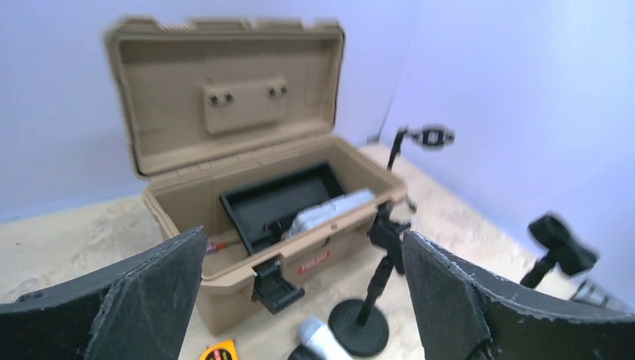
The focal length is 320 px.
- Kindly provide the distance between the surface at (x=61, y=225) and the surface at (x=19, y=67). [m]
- 0.299 m
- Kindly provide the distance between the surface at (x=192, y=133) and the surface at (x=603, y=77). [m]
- 0.841 m
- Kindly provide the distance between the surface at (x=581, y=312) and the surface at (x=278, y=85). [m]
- 0.634 m
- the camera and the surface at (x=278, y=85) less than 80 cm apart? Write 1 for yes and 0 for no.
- 1
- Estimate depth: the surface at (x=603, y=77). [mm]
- Around 667 mm.
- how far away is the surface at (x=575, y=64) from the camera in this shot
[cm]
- The camera is 69.9 cm from the surface at (x=575, y=64).
